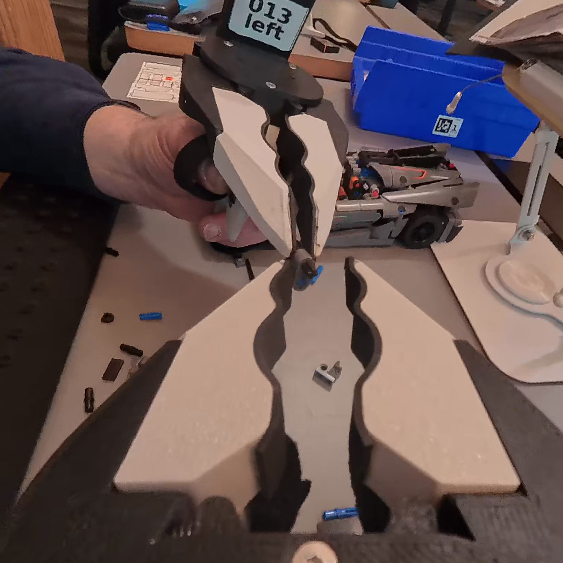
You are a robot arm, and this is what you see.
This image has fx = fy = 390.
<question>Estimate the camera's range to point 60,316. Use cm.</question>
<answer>Approximately 28.8 centimeters</answer>
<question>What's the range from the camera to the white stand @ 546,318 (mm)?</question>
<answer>Approximately 350 millimeters</answer>
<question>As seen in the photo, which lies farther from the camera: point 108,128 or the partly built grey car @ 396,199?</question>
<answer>The partly built grey car @ 396,199</answer>
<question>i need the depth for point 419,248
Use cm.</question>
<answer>Approximately 41.2 centimeters</answer>
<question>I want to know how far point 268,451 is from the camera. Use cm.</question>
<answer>Approximately 6.9 centimeters</answer>
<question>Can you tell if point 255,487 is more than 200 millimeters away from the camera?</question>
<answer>No</answer>
